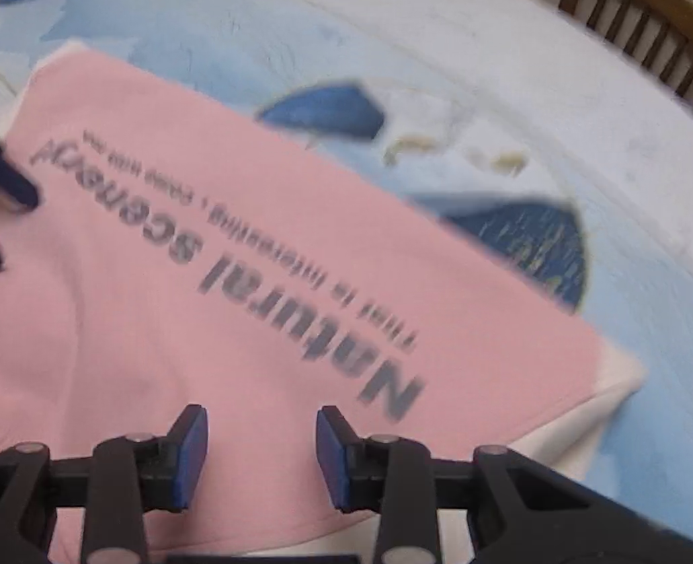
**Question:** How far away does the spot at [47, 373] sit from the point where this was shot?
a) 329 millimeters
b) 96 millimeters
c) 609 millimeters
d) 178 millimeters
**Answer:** d

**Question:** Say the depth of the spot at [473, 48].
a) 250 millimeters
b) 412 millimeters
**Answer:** b

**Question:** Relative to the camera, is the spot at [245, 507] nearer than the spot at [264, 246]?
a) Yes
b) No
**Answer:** a

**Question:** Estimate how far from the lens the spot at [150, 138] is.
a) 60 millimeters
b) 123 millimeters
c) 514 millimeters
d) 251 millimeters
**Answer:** d

